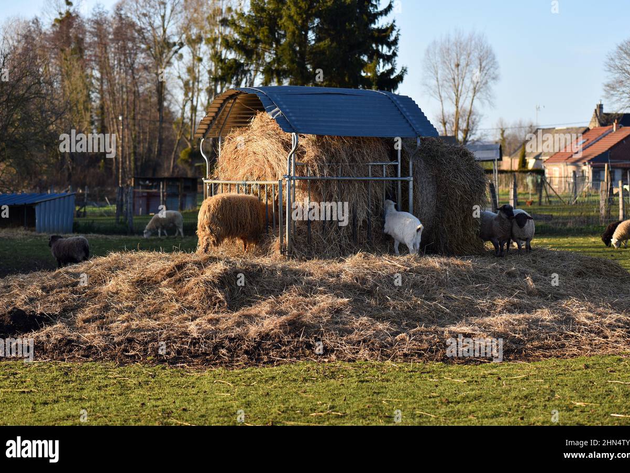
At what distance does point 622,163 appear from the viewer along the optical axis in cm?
5552

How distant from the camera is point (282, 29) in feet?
116

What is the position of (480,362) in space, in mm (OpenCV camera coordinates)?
(2019, 1536, 7911)

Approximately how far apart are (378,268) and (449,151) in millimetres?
5452

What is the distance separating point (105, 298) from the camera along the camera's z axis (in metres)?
10.4

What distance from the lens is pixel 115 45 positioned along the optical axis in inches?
1893

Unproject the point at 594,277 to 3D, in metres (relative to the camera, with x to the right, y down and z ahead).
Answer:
(5.50, 0.81, 12.73)

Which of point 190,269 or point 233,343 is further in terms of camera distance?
point 190,269

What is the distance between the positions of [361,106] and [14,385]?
382 inches

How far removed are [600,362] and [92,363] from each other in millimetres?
6201

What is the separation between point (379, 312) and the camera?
379 inches

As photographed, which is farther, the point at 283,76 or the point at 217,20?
the point at 217,20

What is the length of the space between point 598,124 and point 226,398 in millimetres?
80406

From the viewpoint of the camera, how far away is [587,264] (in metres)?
13.4

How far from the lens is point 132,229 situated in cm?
2610

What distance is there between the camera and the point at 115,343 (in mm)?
8677

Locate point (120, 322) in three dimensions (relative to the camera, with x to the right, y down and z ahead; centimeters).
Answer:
(-280, 123, 937)

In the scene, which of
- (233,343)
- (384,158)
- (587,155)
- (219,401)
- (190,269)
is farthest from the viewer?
(587,155)

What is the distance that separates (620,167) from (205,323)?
59153 mm

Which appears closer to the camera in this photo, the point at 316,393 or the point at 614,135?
the point at 316,393

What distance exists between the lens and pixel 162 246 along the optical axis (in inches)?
817

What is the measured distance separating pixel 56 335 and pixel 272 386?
371 cm

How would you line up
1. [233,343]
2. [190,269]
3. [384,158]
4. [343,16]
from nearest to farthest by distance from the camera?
[233,343] < [190,269] < [384,158] < [343,16]
